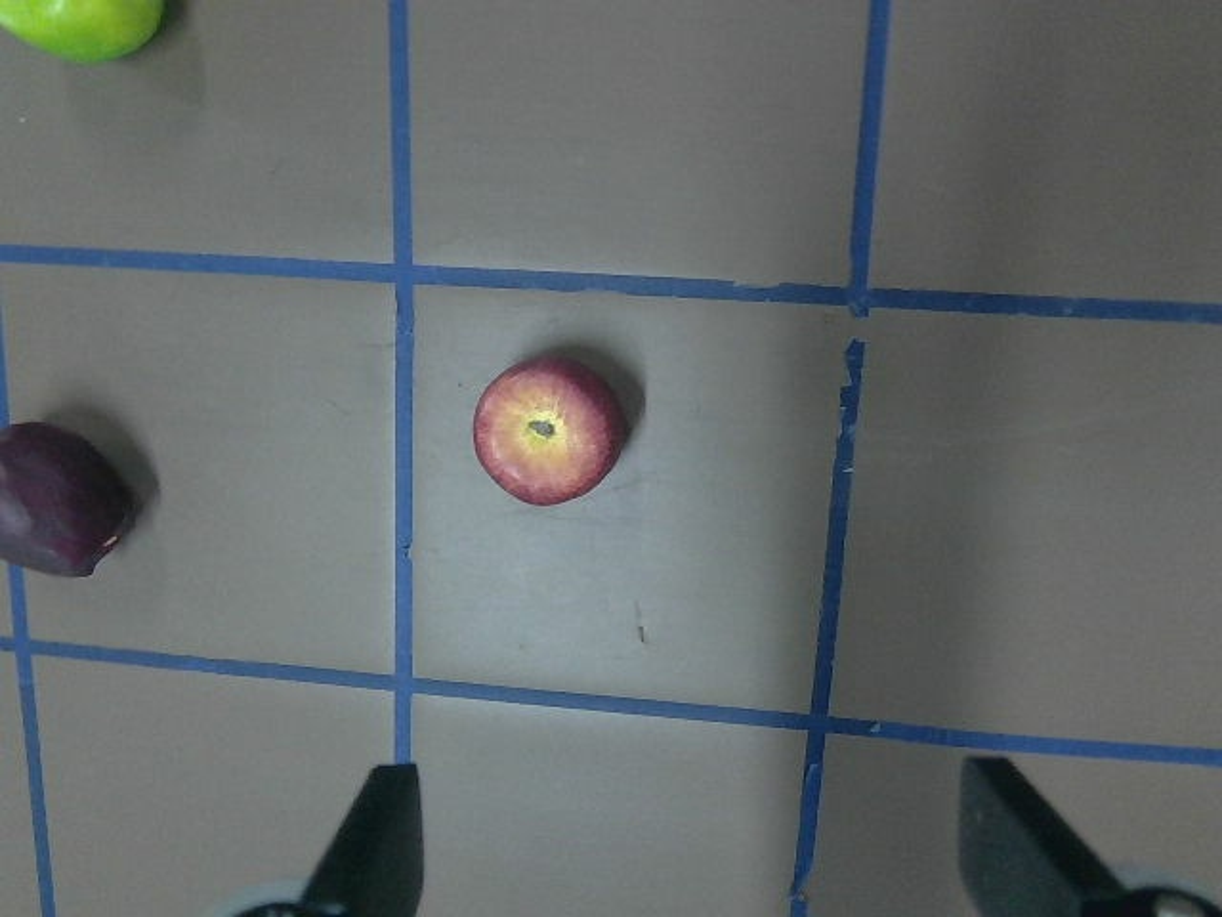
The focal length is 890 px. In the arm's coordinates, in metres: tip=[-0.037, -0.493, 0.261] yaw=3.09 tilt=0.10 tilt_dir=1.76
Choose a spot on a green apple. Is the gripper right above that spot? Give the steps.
Green apple: pixel (79, 29)
Going straight down, the gripper lands at: (632, 466)
Offset right in the image: about -0.221 m
Offset up in the image: about 0.190 m
Image right, in the arm's axes = (cos(yaw), sin(yaw)) = (cos(3.09), sin(3.09)) = (-0.999, 0.052)
Image up, in the arm's axes = (-sin(yaw), cos(yaw)) = (-0.052, -0.999)
Move = offset right * image right + offset up * image up = -0.221 * (-0.999, 0.052) + 0.190 * (-0.052, -0.999) = (0.211, -0.201) m
Target = tip + move = (-0.037, -0.493) + (0.211, -0.201) = (0.174, -0.694) m
Distance to move = sqrt(0.211^2 + (-0.201)^2) = 0.291 m
Lined up (within 0.02 m)? 0.291 >= 0.02, so no
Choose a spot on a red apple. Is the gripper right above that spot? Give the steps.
Red apple: pixel (548, 419)
Going straight down, the gripper lands at: (632, 466)
Offset right in the image: about -0.037 m
Offset up in the image: about 0.031 m
Image right, in the arm's axes = (cos(yaw), sin(yaw)) = (cos(3.09), sin(3.09)) = (-0.999, 0.052)
Image up, in the arm's axes = (-sin(yaw), cos(yaw)) = (-0.052, -0.999)
Move = offset right * image right + offset up * image up = -0.037 * (-0.999, 0.052) + 0.031 * (-0.052, -0.999) = (0.035, -0.033) m
Target = tip + move = (-0.037, -0.493) + (0.035, -0.033) = (-0.002, -0.526) m
Distance to move = sqrt(0.035^2 + (-0.033)^2) = 0.048 m
Lined up (within 0.02 m)? 0.048 >= 0.02, so no
